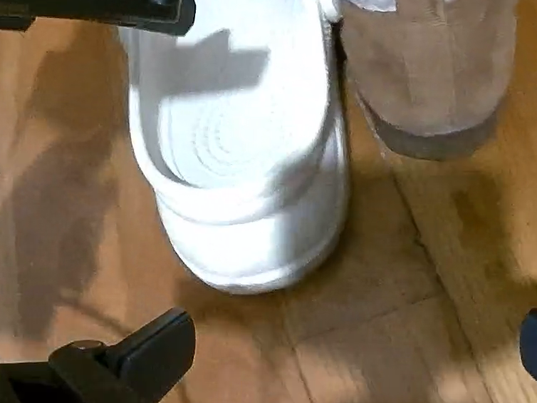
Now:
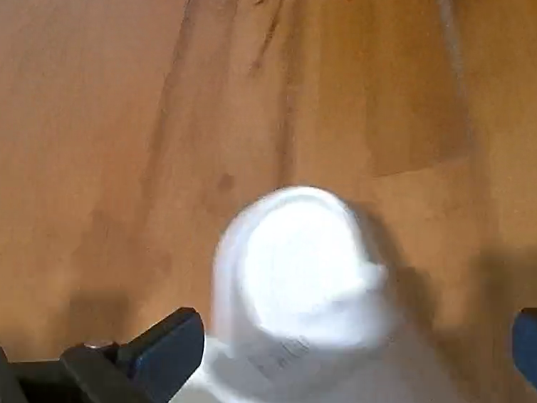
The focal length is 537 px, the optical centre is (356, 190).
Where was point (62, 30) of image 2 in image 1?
out of view
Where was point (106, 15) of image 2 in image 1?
out of view
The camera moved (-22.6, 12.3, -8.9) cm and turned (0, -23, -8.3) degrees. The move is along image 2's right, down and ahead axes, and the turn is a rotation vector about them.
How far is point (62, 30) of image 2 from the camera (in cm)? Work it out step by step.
Same point in image 1: out of view, so can't triangulate
Estimated depth ≈ 75.4 cm
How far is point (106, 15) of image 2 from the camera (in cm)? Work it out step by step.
Same point in image 1: out of view, so can't triangulate
Estimated depth ≈ 70.2 cm
